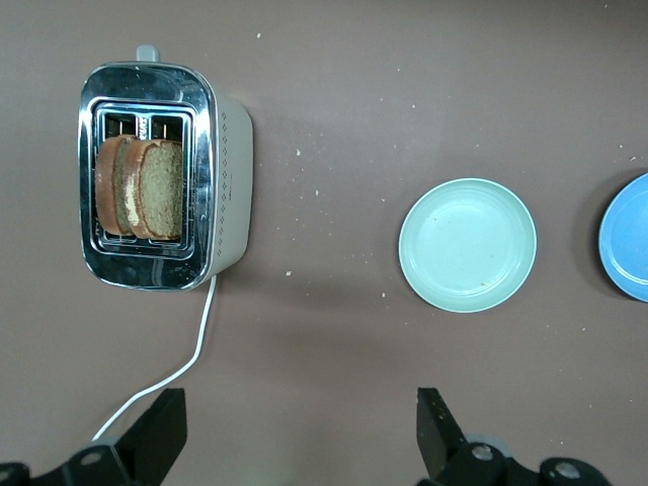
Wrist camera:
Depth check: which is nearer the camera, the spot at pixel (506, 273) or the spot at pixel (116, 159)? The spot at pixel (116, 159)
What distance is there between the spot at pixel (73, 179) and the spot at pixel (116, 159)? 30.0 centimeters
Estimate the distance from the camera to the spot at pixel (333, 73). 56.8 centimeters
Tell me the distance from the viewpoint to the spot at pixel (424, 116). 56.9 centimeters
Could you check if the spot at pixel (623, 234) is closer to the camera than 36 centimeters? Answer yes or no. No
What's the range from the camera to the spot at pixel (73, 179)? 61.4 centimeters
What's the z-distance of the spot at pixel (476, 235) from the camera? 58.0 centimeters
